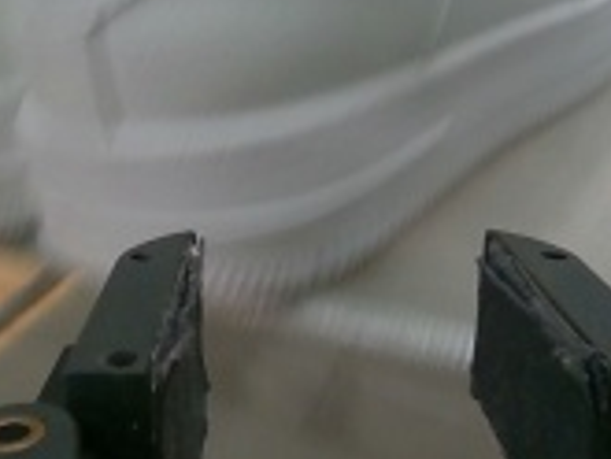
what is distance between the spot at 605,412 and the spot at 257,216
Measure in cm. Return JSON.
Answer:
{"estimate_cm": 12.0}
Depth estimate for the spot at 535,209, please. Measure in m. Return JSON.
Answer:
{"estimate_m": 0.208}
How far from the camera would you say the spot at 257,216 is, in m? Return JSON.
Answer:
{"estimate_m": 0.184}
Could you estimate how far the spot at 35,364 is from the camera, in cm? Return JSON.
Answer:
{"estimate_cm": 46.7}
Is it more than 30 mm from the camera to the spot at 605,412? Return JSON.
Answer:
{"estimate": true}
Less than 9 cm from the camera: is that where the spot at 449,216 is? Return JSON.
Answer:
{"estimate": false}
